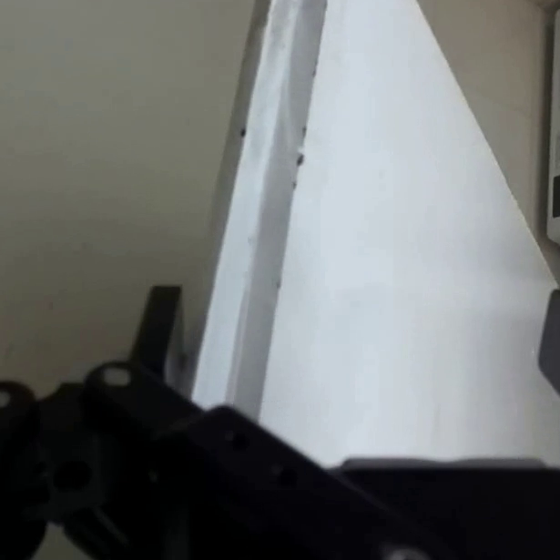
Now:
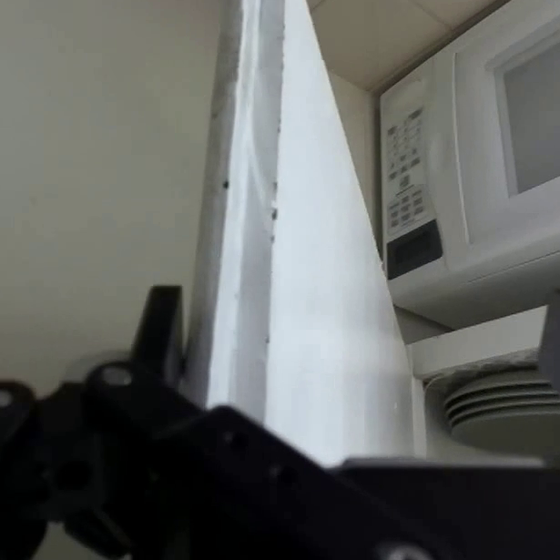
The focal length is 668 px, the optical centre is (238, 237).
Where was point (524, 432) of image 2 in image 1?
out of view
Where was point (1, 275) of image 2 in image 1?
[158, 198]
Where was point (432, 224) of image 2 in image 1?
out of view
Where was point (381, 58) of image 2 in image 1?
out of view
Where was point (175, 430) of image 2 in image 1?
on the gripper
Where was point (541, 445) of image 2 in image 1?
out of view
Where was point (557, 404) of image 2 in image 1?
out of view
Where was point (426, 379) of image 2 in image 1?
out of view
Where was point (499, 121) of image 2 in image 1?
out of view
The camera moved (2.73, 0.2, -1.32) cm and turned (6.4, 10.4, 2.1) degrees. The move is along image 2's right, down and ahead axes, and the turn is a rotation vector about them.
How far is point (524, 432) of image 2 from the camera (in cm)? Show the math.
Match in image 1: out of view, so can't triangulate
Estimated depth ≈ 68.3 cm
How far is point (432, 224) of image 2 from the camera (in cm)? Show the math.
Match in image 1: out of view, so can't triangulate
Estimated depth ≈ 72.7 cm
